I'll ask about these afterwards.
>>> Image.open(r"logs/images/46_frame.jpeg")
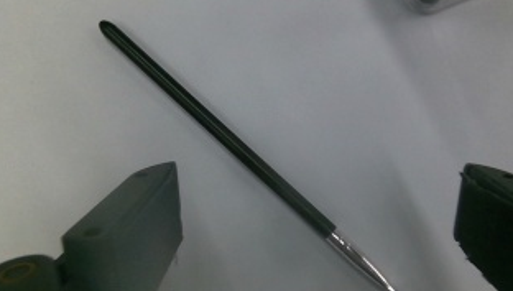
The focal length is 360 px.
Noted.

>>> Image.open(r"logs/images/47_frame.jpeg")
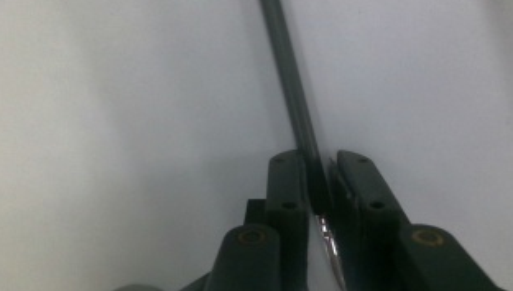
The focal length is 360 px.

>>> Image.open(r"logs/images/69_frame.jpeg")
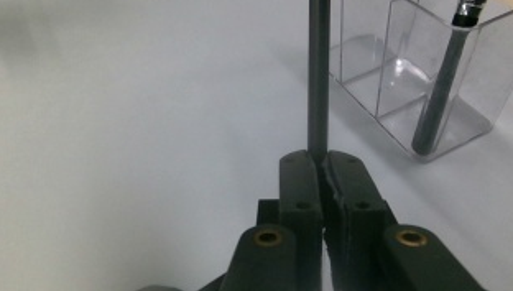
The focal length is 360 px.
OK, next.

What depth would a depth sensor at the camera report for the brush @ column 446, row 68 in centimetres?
approx. 14.8 cm
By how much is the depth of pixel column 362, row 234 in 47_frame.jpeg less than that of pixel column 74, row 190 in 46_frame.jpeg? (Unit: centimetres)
6.9 cm
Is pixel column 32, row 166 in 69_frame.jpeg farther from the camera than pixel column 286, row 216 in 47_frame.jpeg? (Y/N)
Y
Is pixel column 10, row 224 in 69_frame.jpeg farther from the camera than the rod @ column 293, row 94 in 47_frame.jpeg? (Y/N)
Y
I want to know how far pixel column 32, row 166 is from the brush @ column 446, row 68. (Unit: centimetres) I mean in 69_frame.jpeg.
approx. 25.3 cm
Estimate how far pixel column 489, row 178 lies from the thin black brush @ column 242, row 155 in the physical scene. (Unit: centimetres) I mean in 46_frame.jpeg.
approx. 7.9 cm
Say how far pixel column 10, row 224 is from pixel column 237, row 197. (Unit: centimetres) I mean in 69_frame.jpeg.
approx. 13.3 cm
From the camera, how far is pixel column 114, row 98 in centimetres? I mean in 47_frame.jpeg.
approx. 11.3 cm
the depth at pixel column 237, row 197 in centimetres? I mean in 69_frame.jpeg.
approx. 20.2 cm
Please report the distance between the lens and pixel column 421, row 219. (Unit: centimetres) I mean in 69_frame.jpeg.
approx. 17.4 cm
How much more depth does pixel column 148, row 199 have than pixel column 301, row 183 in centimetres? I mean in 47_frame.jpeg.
approx. 3.5 cm
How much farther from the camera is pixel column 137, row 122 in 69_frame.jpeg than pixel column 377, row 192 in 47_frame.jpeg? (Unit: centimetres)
18.5 cm
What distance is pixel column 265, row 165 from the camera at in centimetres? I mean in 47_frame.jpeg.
approx. 11.0 cm
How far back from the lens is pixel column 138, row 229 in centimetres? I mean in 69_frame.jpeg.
approx. 19.9 cm
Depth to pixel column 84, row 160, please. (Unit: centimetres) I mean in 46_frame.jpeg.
approx. 13.9 cm
